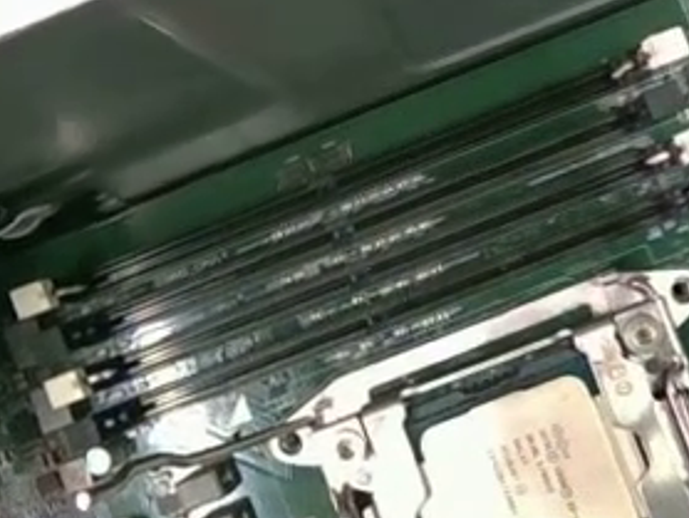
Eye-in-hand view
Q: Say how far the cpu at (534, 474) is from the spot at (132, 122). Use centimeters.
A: about 11cm
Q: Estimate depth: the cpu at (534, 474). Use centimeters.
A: about 21cm
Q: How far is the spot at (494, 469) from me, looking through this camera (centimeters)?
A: about 21cm
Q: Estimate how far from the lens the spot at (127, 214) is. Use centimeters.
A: about 23cm
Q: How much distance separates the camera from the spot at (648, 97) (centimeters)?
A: about 19cm
